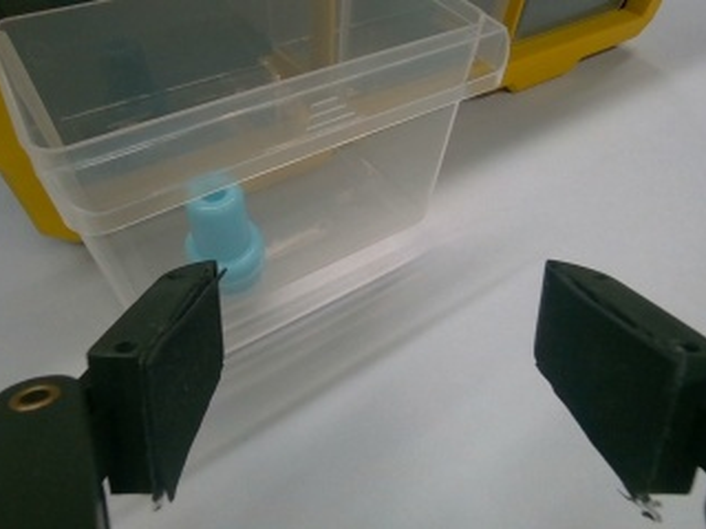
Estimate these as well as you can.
**Depth to pixel <124, 58>, please. Use metres. Round it. Digits only.**
0.16

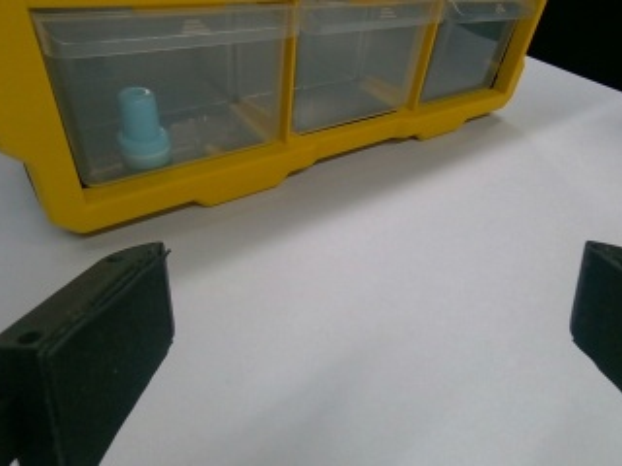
**Depth to pixel <32, 24>, please. Use metres. Round it. Digits only.**
0.15

